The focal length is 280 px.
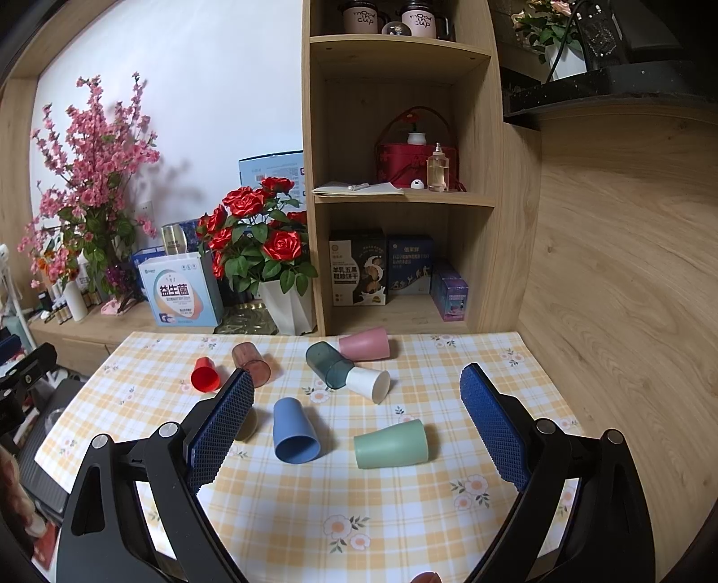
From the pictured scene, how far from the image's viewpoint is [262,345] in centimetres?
69.3

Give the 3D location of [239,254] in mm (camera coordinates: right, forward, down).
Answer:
(-253, 574, -98)

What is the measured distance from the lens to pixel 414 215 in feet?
3.052

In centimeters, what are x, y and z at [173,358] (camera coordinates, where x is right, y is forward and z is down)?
(-49.3, 62.9, 16.2)

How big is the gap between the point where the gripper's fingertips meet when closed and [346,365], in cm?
42.1

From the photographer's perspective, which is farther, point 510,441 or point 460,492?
point 460,492

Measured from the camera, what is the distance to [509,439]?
0.068 m

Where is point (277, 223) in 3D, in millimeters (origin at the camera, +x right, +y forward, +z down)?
(-169, 578, -165)

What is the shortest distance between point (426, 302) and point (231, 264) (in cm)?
63.5

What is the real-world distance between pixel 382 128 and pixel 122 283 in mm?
1254

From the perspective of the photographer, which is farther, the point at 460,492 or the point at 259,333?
the point at 259,333

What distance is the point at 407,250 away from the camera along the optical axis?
2.980 feet

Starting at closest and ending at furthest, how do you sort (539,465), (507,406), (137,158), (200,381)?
(539,465), (507,406), (200,381), (137,158)

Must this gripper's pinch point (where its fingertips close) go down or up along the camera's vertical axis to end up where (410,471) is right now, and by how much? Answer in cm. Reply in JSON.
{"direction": "down", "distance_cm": 23.6}

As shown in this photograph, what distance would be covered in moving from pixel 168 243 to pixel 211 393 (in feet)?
1.974

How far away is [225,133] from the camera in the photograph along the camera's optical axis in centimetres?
81.5

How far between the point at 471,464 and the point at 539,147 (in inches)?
27.32

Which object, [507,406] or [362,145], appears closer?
[507,406]

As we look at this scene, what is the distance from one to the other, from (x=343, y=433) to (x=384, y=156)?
28.53 inches

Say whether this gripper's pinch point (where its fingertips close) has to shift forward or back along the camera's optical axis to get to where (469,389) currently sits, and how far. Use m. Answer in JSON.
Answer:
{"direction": "back", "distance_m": 0.025}

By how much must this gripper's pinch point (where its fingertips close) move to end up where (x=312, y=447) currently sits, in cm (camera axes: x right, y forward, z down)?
(-7.0, 27.6, 20.8)

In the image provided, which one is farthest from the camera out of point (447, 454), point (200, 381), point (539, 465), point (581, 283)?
point (200, 381)

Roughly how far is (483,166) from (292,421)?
2.293 ft

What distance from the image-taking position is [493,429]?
0.262 feet

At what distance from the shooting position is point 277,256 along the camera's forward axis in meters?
0.560

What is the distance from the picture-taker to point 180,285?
75.8 cm

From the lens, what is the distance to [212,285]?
0.805 metres
